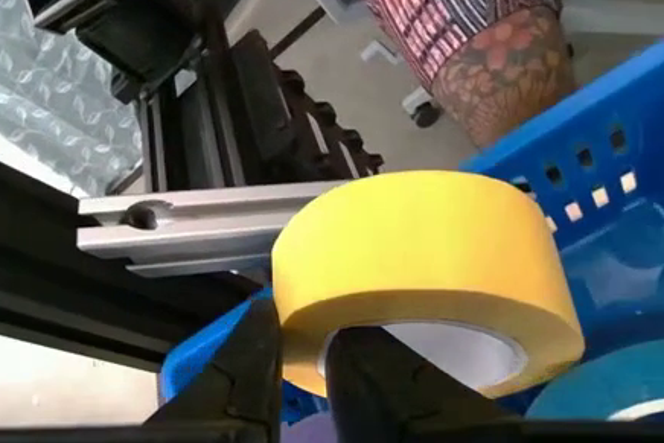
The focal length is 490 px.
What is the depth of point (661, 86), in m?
0.155
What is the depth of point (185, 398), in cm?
6.4
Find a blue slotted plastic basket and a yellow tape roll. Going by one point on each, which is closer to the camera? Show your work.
Blue slotted plastic basket: pixel (638, 134), depth: about 16.6 cm
Yellow tape roll: pixel (419, 248), depth: about 8.5 cm
Comparison: 8.5 < 16.6
Closer to the camera: yellow tape roll
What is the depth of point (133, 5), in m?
0.291
